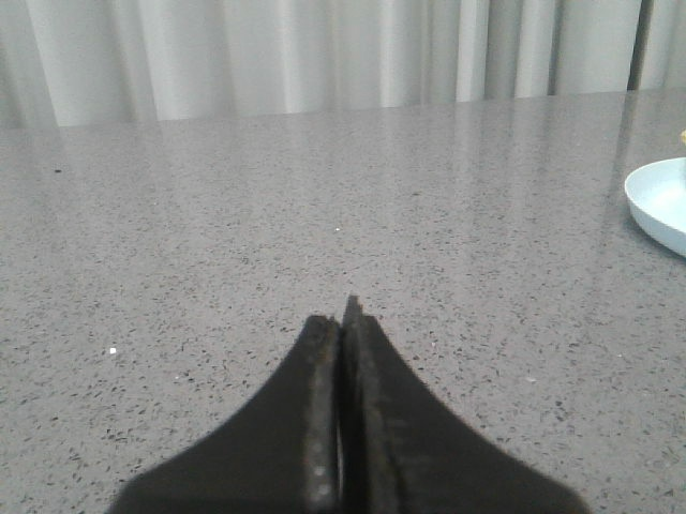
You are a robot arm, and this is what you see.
camera range to the spot at pixel (114, 64): 706 mm
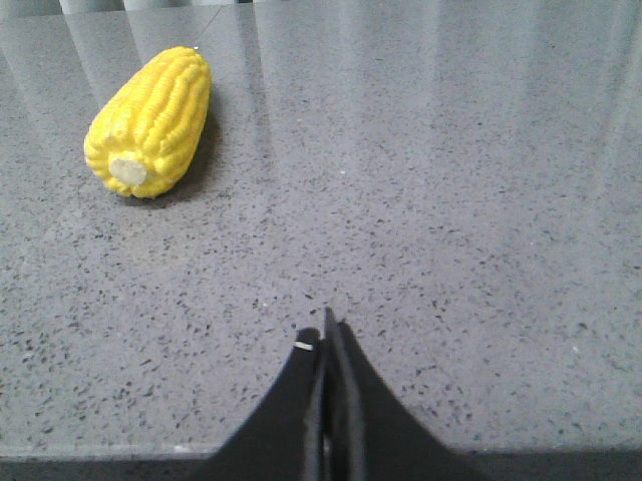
camera range to the spot at pixel (172, 361): 176 mm
